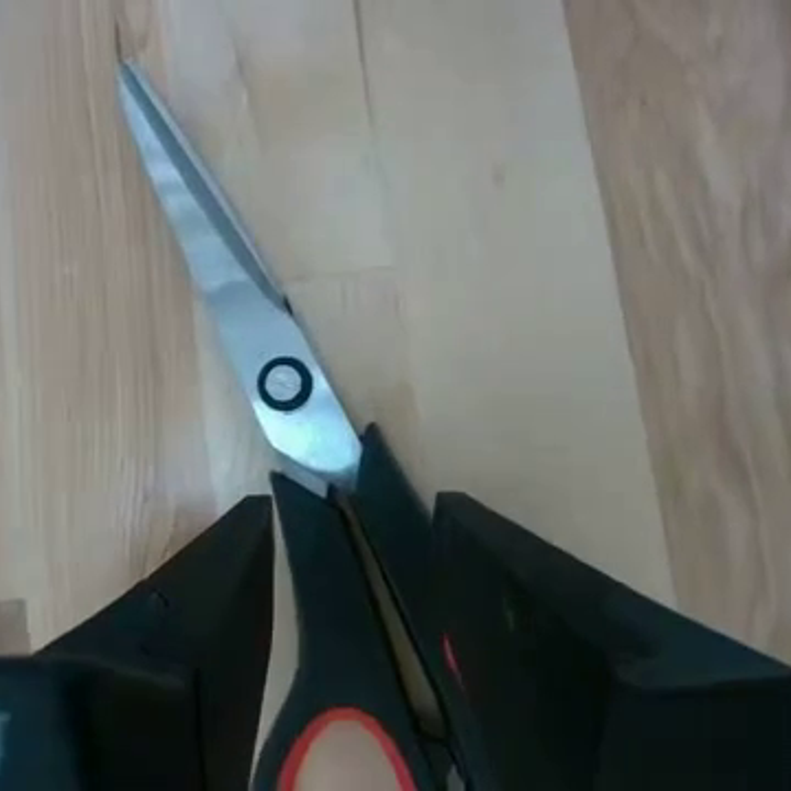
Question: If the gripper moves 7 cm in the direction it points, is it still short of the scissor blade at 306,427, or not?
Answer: no

